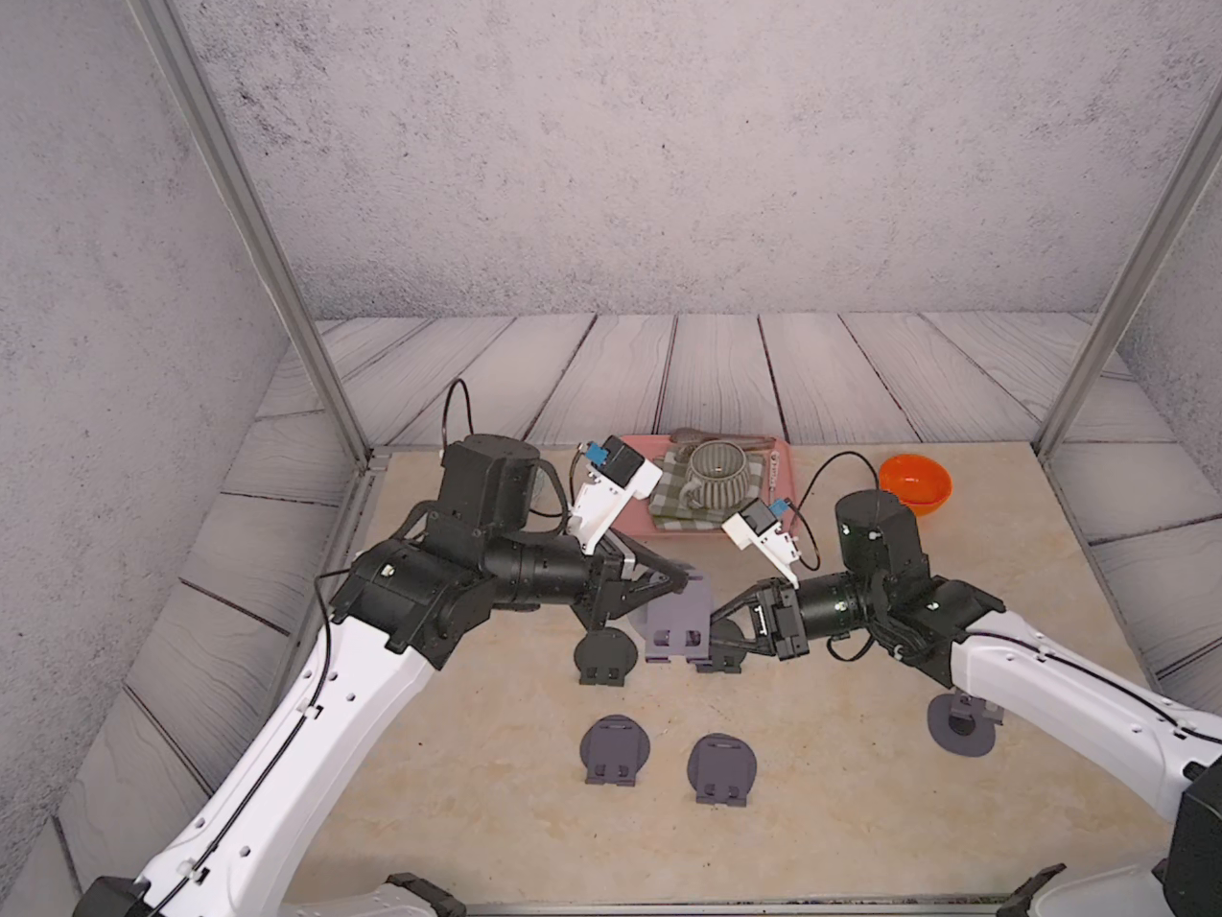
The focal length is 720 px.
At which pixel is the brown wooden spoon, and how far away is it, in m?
(689, 435), 1.240 m
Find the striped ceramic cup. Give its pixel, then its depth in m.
(719, 482), 1.081 m
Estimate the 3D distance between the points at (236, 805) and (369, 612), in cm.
12.6
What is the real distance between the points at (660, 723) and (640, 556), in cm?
40.2
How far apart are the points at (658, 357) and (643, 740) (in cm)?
57.6
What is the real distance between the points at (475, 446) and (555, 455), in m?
0.729
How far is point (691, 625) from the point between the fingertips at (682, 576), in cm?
4.6
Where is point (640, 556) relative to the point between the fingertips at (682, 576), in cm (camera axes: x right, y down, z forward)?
-3.6, -2.0, -4.4
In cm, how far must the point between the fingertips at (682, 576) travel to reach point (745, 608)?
7.9
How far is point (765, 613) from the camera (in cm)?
66.8
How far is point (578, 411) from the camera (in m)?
1.215
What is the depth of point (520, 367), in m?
1.158
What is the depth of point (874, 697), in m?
0.939
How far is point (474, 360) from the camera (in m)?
1.143
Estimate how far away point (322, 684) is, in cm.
43.8
